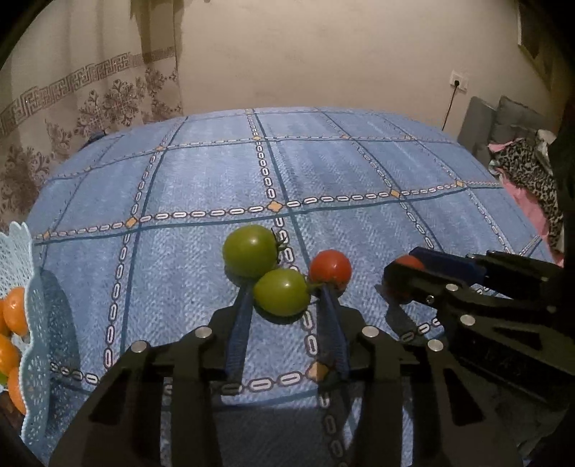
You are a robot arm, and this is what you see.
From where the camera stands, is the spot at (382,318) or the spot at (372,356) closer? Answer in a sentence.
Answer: For the spot at (382,318) versus the spot at (372,356), closer to the camera is the spot at (372,356).
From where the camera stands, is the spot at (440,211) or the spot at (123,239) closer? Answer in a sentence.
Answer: For the spot at (440,211) versus the spot at (123,239), closer to the camera is the spot at (123,239).
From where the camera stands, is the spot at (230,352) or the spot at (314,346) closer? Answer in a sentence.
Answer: For the spot at (230,352) versus the spot at (314,346), closer to the camera is the spot at (230,352).
